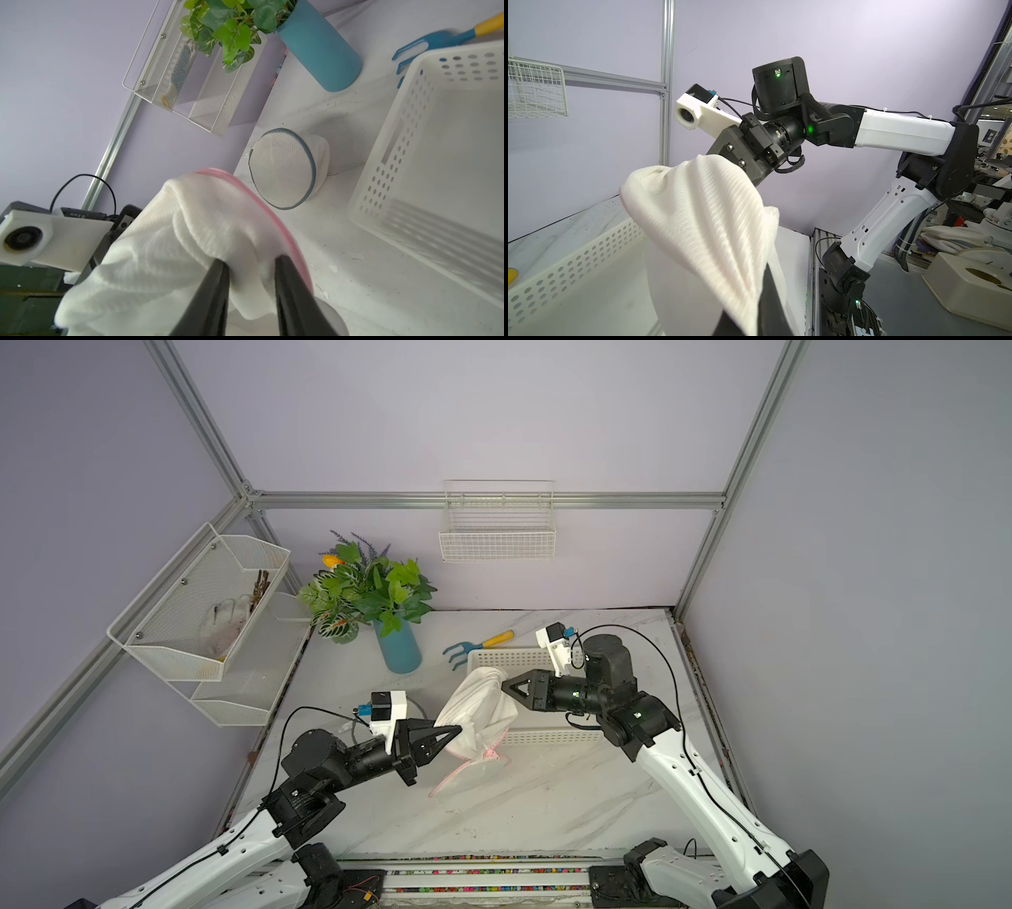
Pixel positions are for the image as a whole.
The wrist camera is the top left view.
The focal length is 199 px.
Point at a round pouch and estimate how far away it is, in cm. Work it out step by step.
Pixel: (283, 168)
Endpoints: (249, 161), (325, 178)
Size in the image = sqrt((325 - 249)^2 + (178 - 161)^2) = 78 px
Real size ≈ 17.3 cm
Depth = focal length * real size / size in the image = 199 * 17.3 / 78 = 44.1 cm
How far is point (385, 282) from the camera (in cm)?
30.2
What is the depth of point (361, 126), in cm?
41.8
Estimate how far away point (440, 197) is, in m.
0.283
